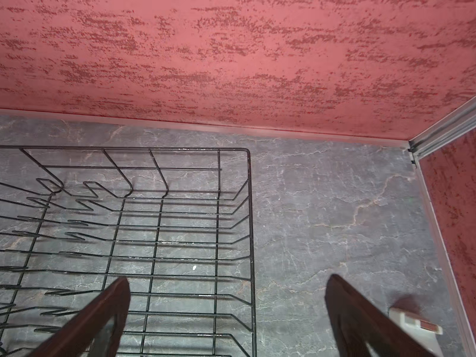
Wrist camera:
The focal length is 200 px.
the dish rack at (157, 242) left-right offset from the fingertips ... 0.13 metres to the left
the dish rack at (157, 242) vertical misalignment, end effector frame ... 0.19 metres down
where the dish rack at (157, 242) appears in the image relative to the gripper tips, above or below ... above
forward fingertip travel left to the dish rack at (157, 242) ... 0.22 metres
